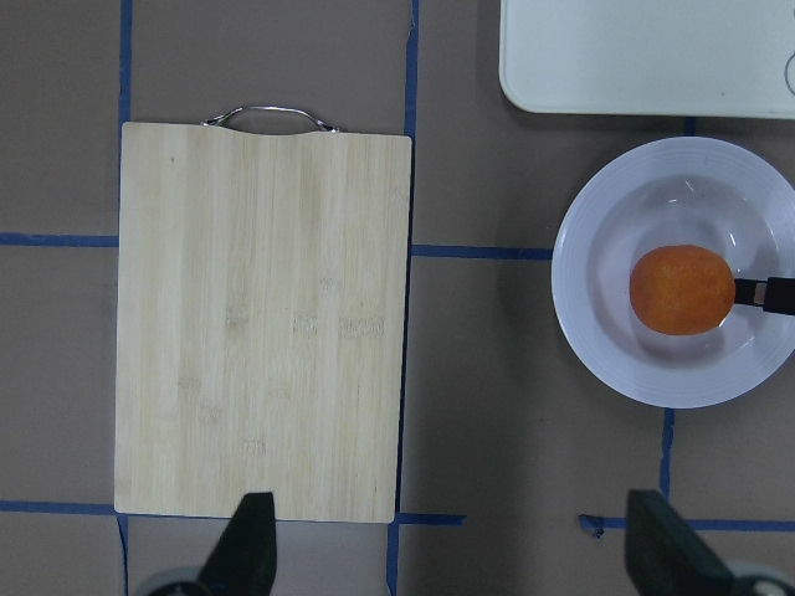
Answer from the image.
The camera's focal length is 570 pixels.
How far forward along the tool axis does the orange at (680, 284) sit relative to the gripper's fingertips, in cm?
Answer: 28.0 centimeters
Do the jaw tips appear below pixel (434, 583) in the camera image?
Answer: no
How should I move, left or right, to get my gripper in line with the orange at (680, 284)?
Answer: right
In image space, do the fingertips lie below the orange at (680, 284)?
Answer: yes
